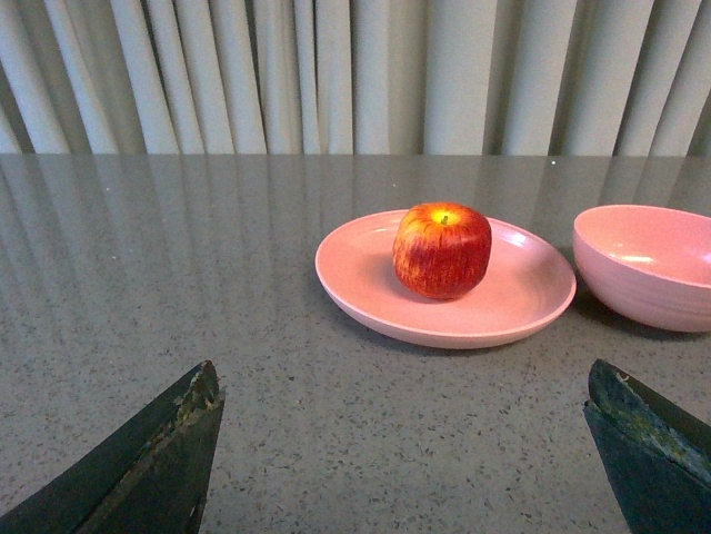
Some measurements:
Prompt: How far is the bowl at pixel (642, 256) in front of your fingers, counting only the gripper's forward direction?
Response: 25.0 cm

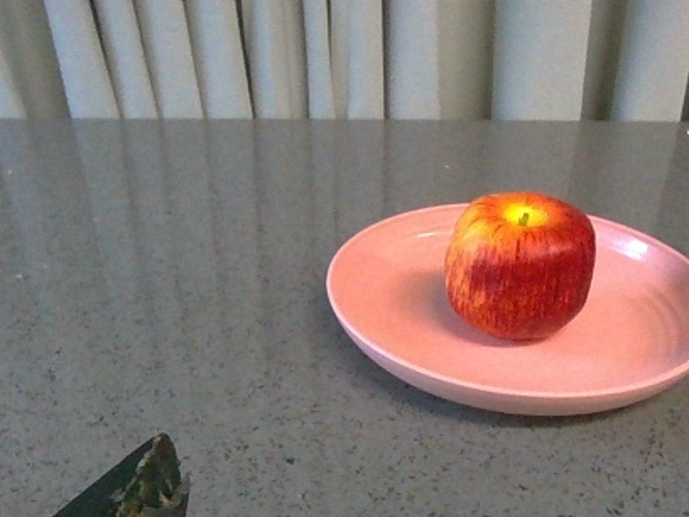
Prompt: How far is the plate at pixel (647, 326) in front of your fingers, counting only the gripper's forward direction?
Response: 21.2 cm

